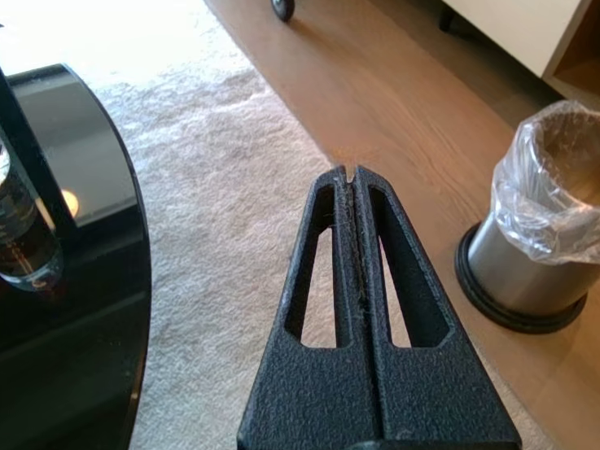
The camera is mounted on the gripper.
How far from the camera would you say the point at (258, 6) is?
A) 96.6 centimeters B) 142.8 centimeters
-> B)
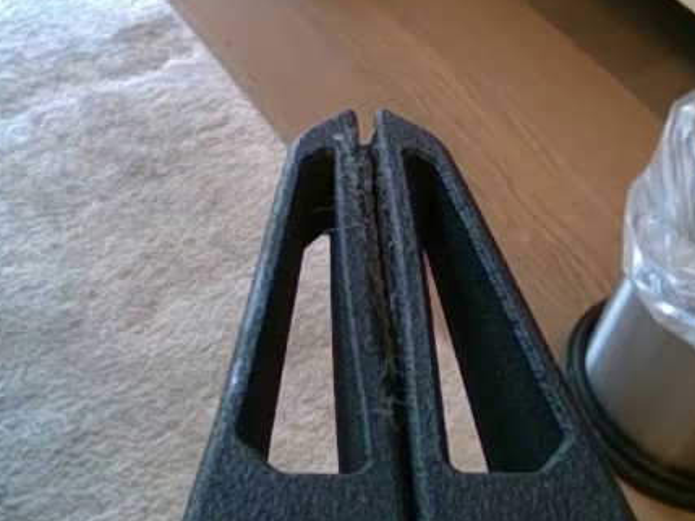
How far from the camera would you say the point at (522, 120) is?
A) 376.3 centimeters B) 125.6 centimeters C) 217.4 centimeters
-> B)
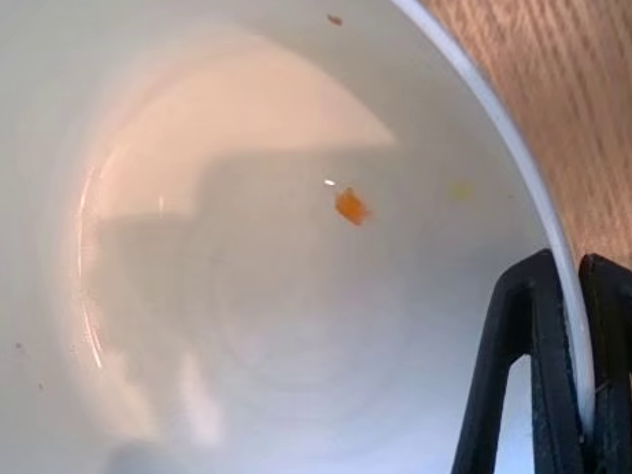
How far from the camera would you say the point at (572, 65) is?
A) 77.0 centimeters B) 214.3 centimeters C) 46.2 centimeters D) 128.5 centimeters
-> C)
